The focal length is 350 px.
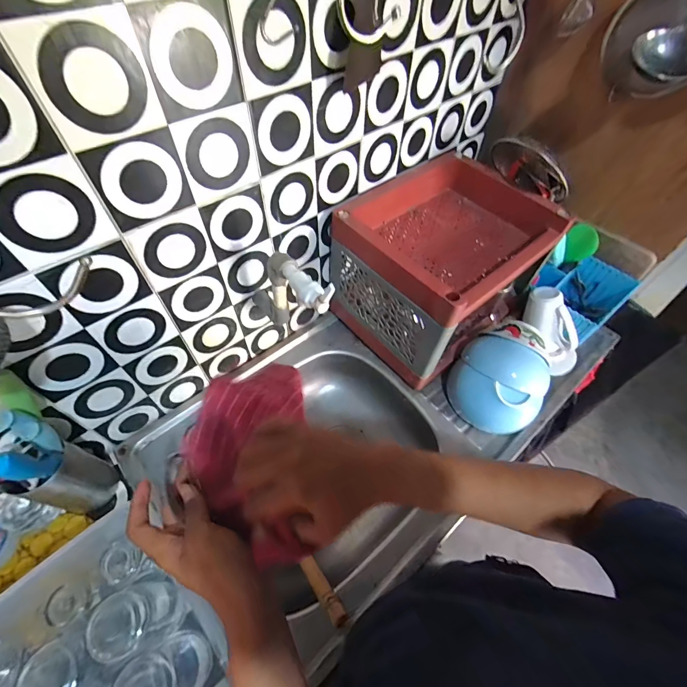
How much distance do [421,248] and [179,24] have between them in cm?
49.0

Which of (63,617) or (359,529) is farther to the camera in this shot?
(359,529)

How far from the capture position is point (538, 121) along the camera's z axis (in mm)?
748

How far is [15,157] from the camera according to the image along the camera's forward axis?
12.76 inches

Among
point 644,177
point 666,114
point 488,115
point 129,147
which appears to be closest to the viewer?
point 129,147

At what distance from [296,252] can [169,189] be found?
25.4 centimetres

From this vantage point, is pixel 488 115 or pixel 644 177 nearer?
pixel 644 177

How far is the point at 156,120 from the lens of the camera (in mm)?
378

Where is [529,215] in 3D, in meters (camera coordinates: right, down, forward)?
(0.365, -0.252, 0.691)

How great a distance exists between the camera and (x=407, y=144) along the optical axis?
671 millimetres

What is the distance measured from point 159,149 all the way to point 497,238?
0.606 m

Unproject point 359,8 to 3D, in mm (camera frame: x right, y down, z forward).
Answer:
(20, -413, 433)

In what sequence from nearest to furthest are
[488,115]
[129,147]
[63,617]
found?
[129,147] → [63,617] → [488,115]

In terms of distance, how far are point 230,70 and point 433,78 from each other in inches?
14.98

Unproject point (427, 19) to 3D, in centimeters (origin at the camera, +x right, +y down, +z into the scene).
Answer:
(12.4, -47.5, 51.6)

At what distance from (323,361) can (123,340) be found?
425 millimetres

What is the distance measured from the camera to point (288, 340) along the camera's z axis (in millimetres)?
812

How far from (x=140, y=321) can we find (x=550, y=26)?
0.865 meters

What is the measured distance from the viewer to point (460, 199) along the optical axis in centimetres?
77.3

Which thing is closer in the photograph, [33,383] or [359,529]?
[33,383]

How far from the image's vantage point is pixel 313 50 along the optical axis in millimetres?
439

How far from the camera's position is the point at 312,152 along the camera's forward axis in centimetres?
53.8

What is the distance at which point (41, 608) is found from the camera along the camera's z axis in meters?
0.473
